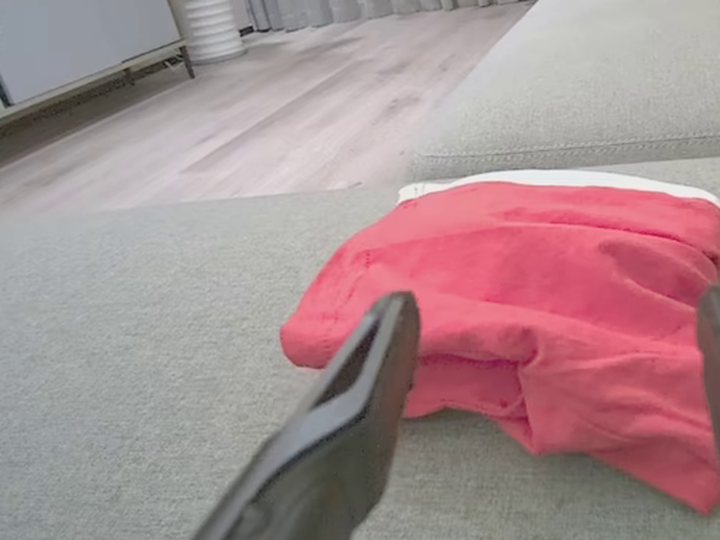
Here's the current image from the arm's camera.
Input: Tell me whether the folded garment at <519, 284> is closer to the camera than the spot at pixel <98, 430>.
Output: yes
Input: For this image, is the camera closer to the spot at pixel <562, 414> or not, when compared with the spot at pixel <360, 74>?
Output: yes
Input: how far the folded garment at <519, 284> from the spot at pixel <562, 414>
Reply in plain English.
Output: About 6.0 centimeters apart.
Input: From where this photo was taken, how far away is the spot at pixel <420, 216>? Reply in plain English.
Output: That's 30.7 centimeters.
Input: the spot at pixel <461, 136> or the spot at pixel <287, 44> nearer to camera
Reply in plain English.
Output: The spot at pixel <461, 136> is nearer.
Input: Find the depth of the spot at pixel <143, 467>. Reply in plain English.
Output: 29.3 centimeters from the camera.
